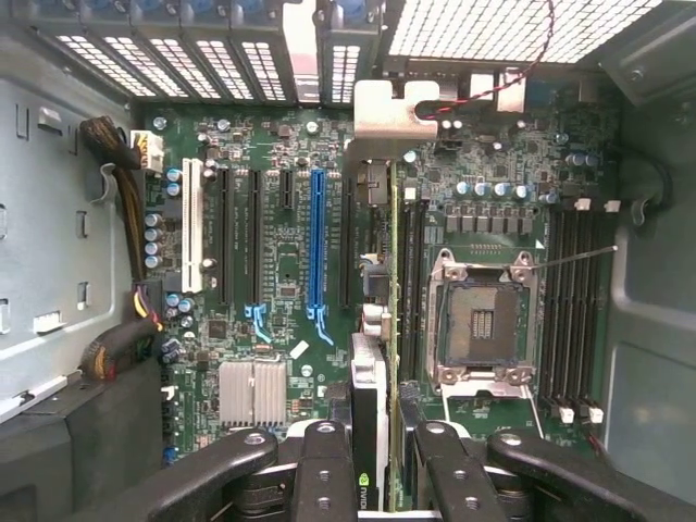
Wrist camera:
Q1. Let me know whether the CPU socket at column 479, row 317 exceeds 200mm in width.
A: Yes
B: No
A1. B

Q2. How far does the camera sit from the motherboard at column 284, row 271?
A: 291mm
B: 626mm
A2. A

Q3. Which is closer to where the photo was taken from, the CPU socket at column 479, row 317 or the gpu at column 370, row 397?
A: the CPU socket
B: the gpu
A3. B

